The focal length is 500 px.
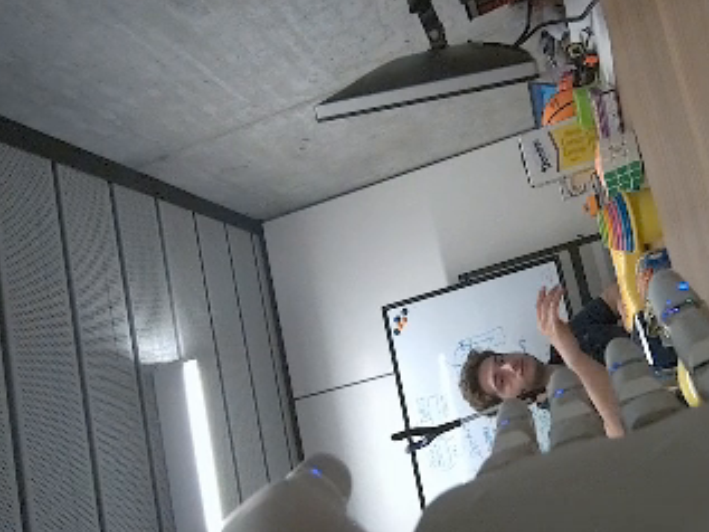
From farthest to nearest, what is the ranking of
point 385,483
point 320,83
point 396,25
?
point 385,483
point 320,83
point 396,25

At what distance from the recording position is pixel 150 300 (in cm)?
197.6

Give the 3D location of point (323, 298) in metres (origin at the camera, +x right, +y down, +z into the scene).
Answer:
(-0.128, 0.155, 2.522)

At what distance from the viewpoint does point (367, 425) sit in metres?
2.303

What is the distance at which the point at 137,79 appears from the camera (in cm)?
165.3

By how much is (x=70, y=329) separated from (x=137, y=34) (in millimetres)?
798

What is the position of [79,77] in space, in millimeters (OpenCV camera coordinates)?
(-717, -463, 1620)

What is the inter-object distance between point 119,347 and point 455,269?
1320 millimetres

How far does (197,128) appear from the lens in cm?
191.3

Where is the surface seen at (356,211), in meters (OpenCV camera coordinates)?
(0.036, -0.239, 2.532)

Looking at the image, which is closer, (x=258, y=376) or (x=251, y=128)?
(x=251, y=128)

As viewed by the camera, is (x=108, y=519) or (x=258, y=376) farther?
(x=258, y=376)

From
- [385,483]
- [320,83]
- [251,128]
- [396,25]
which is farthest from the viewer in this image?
[385,483]

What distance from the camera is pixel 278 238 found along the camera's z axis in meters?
2.680

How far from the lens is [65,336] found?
1669mm

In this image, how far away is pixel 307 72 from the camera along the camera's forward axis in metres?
1.706

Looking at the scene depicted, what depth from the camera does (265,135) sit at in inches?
78.72

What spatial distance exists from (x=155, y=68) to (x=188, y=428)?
3.369 ft

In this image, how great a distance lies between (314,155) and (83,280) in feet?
2.994

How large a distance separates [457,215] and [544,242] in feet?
1.400

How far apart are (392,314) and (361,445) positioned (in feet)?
2.051

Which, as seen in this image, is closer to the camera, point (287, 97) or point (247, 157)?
point (287, 97)

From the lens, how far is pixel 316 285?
2.549 m
